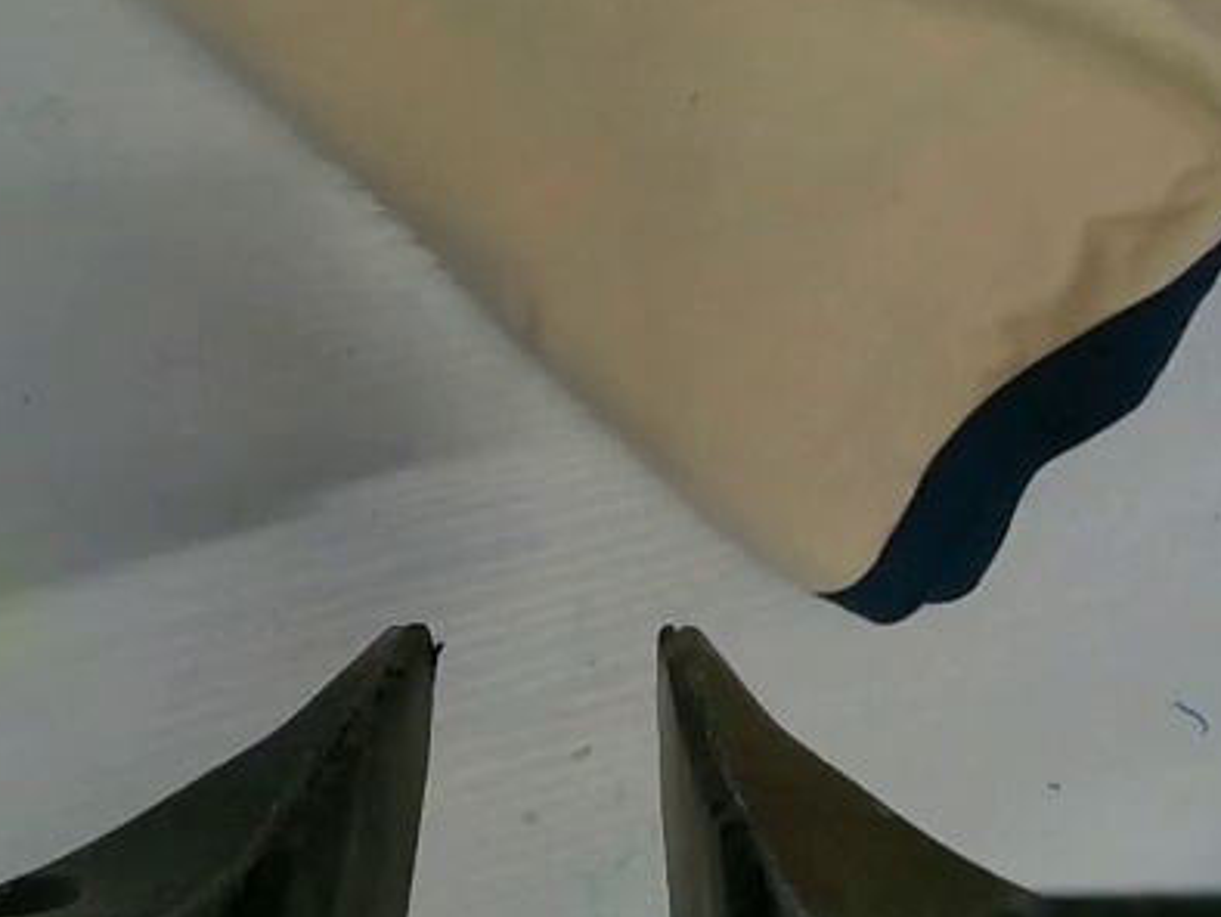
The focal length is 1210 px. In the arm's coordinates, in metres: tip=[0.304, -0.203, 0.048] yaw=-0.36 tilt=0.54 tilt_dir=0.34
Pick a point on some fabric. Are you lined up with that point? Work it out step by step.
Fabric: pixel (819, 54)
Spot straight below the gripper: (453, 499)
Error right in the image ≈ 0.058 m
Error up in the image ≈ 0.059 m
Image right, in the arm's axes = (cos(yaw), sin(yaw)) = (cos(-0.36), sin(-0.36)) = (0.936, -0.352)
Image up, in the arm's axes = (-sin(yaw), cos(yaw)) = (0.352, 0.936)
Move = error right × image right + error up × image up = 0.058 × (0.936, -0.352) + 0.059 × (0.352, 0.936) = (0.075, 0.035) m
New position = tip + move = (0.304, -0.203) + (0.075, 0.035) = (0.379, -0.168) m
Distance to move = √(0.075² + 0.035²) = 0.083 m
Lined up (within 0.02 m)? 0.083 ≥ 0.02, so no
